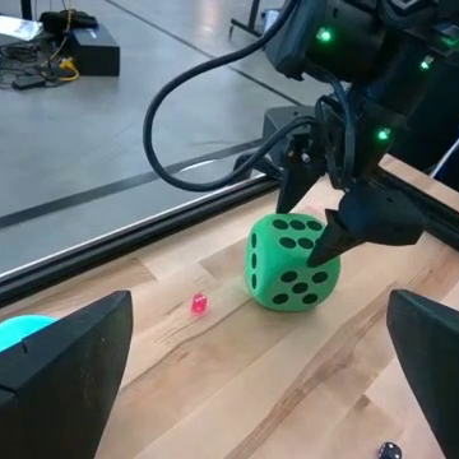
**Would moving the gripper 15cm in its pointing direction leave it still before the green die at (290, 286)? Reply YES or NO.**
YES

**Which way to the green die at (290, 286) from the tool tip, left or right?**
For the green die at (290, 286), it's right.

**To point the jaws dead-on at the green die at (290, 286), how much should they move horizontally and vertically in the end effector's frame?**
It's 5.2cm to the right and 13.5cm down in the gripper's frame.

